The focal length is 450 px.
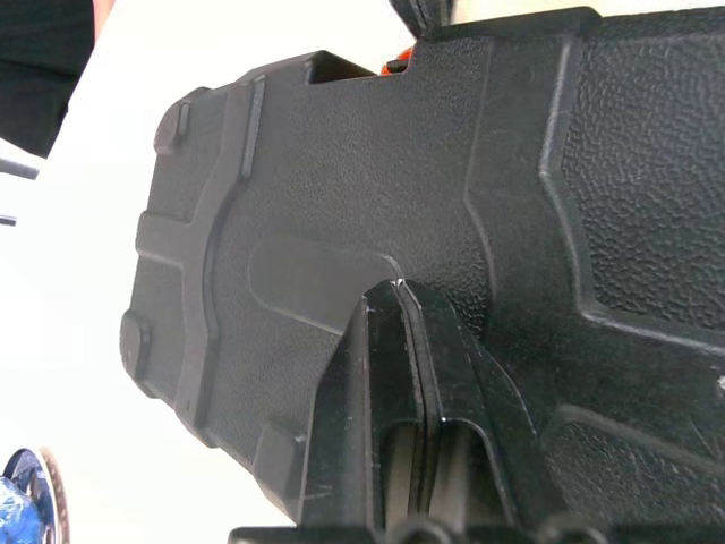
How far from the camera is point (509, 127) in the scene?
0.306 ft

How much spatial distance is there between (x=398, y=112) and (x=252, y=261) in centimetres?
6.9

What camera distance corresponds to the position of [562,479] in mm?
82

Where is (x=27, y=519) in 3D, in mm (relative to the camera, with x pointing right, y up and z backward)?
(-225, -165, -296)

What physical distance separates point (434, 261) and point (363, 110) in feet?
0.16

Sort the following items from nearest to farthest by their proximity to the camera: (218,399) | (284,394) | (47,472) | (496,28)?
(496,28) → (284,394) → (218,399) → (47,472)

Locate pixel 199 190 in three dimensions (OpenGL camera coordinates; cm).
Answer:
(-6.4, 3.2, -17.3)

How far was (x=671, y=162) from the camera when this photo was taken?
7.6cm

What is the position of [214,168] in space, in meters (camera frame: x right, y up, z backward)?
(-0.056, 0.040, -0.167)

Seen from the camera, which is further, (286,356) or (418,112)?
(286,356)

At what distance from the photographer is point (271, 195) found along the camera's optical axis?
0.15m

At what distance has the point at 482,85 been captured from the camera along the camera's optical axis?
0.324ft

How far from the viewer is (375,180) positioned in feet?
0.38

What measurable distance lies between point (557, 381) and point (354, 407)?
44 mm

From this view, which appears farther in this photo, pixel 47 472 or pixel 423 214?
pixel 47 472

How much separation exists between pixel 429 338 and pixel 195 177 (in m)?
0.14

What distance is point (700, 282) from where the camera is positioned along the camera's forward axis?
0.236 feet

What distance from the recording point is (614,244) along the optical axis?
0.08 m

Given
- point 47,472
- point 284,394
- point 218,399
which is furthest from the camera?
point 47,472

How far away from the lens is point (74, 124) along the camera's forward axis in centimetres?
35.4

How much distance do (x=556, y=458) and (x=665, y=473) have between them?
1.7 centimetres

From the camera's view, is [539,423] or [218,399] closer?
[539,423]

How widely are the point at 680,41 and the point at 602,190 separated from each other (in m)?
0.03
